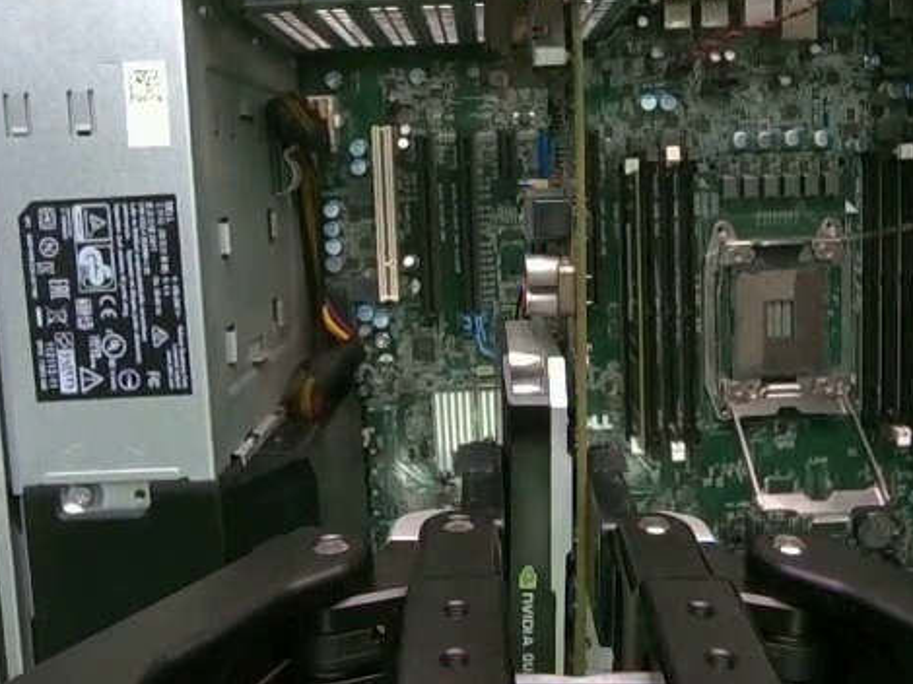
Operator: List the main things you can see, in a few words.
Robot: Motherboard, graphics card, CPU socket, memory slots, metal panel, black label, cables, gripper fingers
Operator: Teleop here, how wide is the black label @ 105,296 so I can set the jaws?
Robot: 5.0 centimeters
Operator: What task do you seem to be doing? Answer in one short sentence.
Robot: I seem to be installing or removing a graphics card in a desktop computer.
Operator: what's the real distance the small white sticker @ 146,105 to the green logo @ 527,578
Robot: 18.4 centimeters
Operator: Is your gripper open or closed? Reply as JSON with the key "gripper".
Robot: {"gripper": "closed"}
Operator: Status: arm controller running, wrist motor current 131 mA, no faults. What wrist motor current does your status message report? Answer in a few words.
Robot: 131 mA
